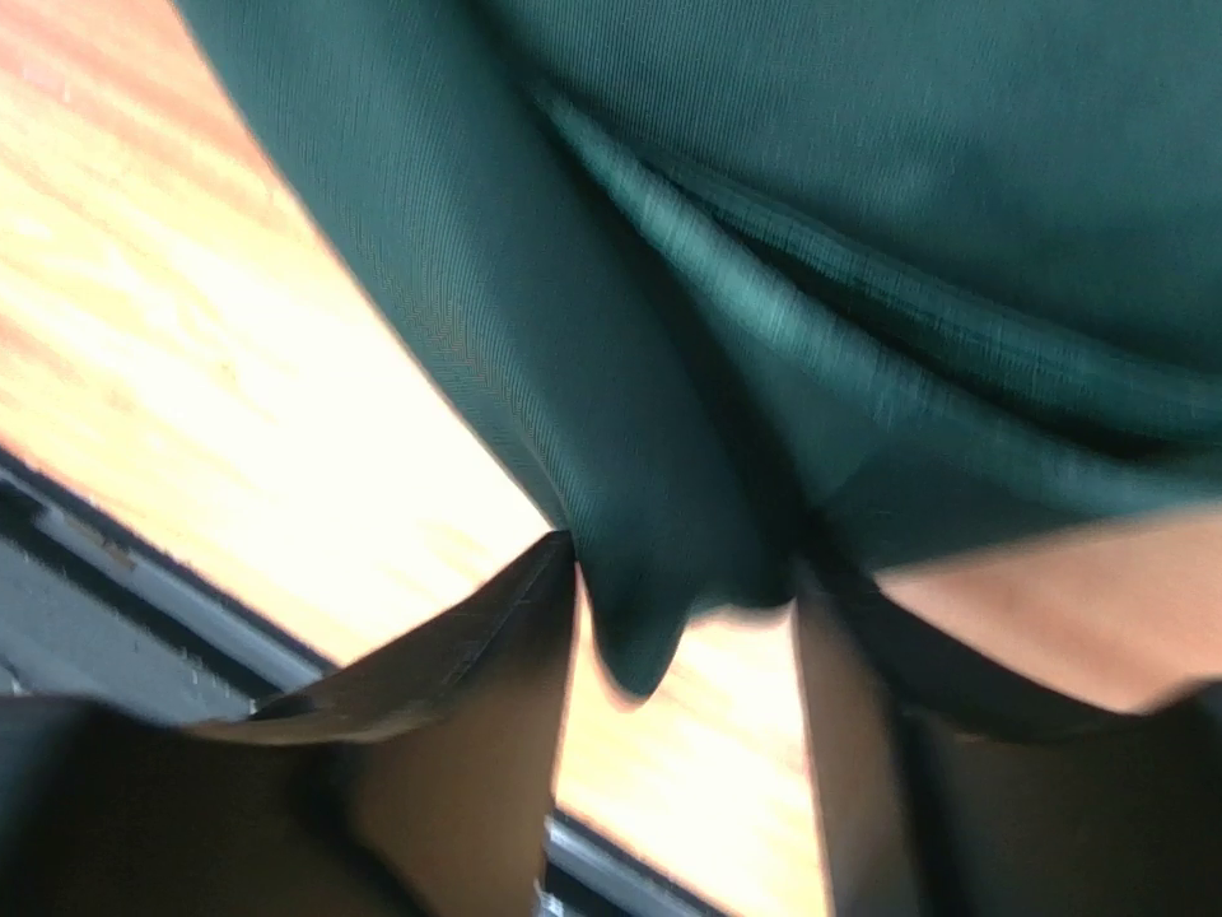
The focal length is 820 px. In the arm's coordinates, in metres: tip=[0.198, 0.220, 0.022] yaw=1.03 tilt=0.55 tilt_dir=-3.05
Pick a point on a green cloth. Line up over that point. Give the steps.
Green cloth: pixel (908, 278)
Where the gripper would land: (682, 550)
Gap right in the picture ≈ 0.034 m
Gap up in the picture ≈ 0.051 m
Picture right, in the arm's axes = (cos(yaw), sin(yaw)) = (cos(1.03), sin(1.03)) = (0.515, 0.857)
Picture up, in the arm's axes = (-sin(yaw), cos(yaw)) = (-0.857, 0.515)
Move = gap right × picture right + gap up × picture up = 0.034 × (0.515, 0.857) + 0.051 × (-0.857, 0.515) = (-0.026, 0.055) m
Goal = tip + move = (0.198, 0.220) + (-0.026, 0.055) = (0.172, 0.275) m
Length of the move = √((-0.026)² + 0.055²) = 0.061 m
Lined up before the move (within 0.02 m)? 0.061 ≥ 0.02, so no
